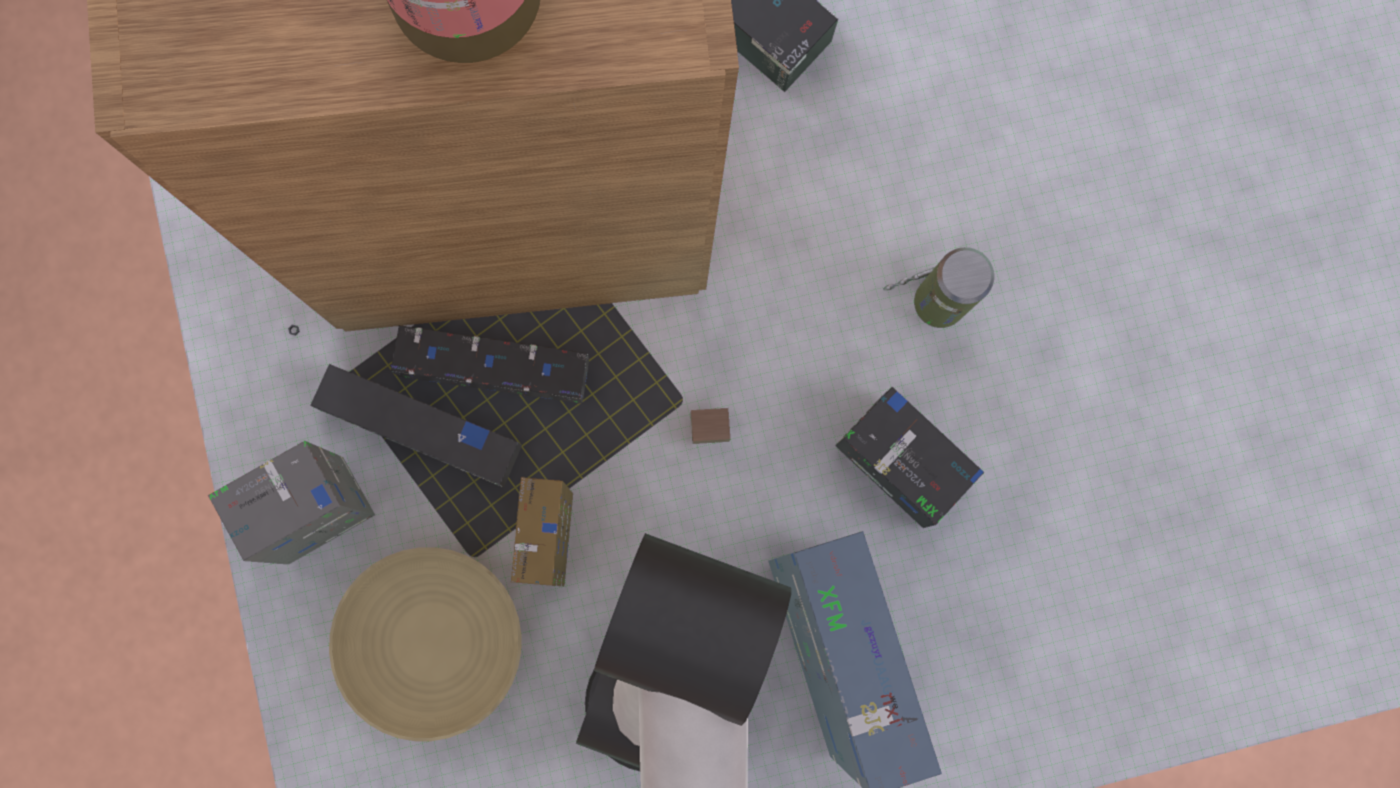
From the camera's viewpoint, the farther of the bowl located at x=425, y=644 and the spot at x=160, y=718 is the spot at x=160, y=718.
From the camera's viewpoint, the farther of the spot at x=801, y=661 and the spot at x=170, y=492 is the spot at x=170, y=492.
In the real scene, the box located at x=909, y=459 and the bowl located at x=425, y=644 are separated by 0.50 meters, point to point.
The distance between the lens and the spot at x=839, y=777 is 1.42 meters.
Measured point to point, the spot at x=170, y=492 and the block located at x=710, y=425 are 1.26 meters apart.
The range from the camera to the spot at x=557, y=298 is 1.43 meters.
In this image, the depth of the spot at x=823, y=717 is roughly 1.36 meters.
